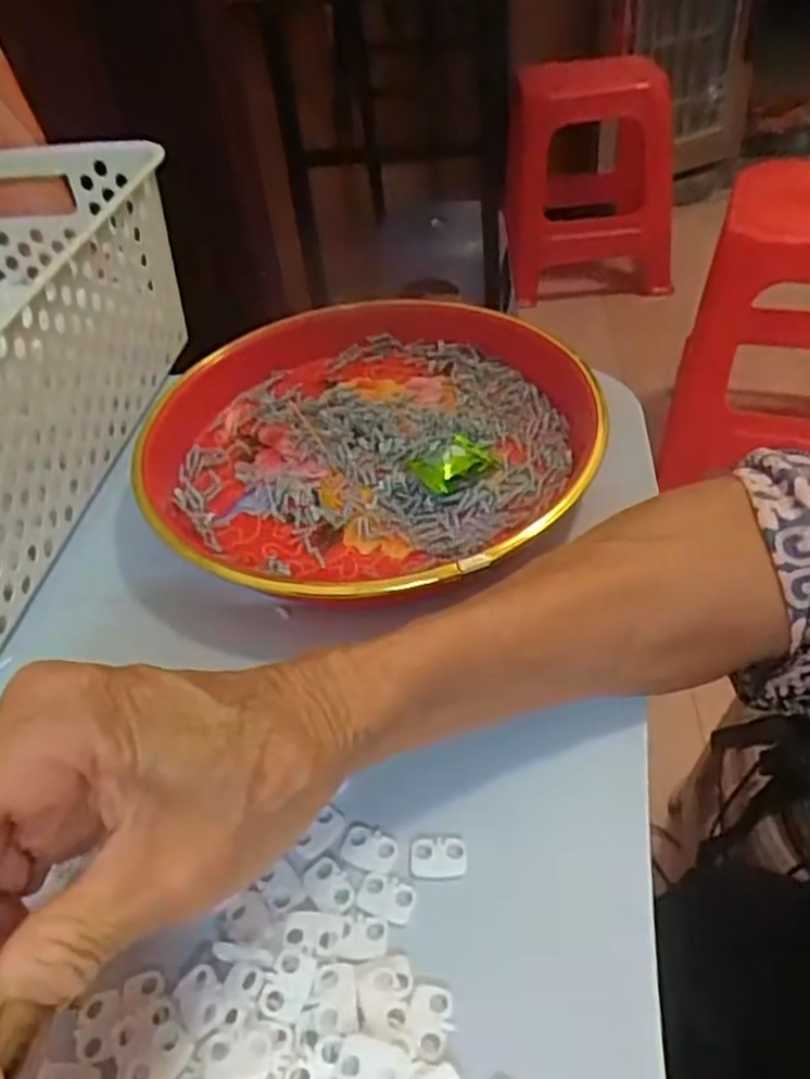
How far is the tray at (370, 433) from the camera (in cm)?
39.6
